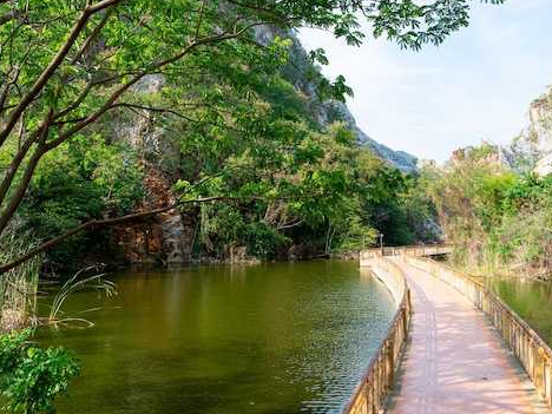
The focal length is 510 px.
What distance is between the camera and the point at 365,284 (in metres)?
27.2

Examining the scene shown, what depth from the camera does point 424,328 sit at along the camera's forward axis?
12967 millimetres

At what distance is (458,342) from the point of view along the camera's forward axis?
1117cm

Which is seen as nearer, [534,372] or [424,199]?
[534,372]

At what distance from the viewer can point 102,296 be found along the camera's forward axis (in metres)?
22.9

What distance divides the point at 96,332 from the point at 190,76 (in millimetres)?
10414

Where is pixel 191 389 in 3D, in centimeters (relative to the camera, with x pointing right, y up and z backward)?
(-169, -368, -1049)

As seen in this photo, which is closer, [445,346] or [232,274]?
[445,346]

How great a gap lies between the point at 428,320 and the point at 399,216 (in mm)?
45769

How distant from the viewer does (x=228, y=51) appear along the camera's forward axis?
298 inches

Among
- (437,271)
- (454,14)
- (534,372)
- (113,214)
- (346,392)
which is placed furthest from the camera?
(113,214)

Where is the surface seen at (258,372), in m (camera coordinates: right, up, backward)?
(-0.37, -3.68, -11.53)

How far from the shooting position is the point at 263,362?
40.3ft

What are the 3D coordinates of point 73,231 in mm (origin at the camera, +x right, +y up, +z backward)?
(-2266, -276, -5899)

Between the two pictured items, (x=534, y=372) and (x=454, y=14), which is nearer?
(x=454, y=14)

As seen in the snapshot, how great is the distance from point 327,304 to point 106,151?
11911 millimetres

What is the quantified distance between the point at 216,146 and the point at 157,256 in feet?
118

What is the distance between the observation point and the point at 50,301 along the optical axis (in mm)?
21409

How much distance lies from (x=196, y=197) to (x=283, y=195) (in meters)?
1.74

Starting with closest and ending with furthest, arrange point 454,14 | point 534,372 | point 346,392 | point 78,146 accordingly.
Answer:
point 454,14, point 534,372, point 346,392, point 78,146

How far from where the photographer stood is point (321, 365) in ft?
39.1

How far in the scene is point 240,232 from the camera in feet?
148

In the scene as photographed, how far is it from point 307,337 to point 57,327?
25.5 ft
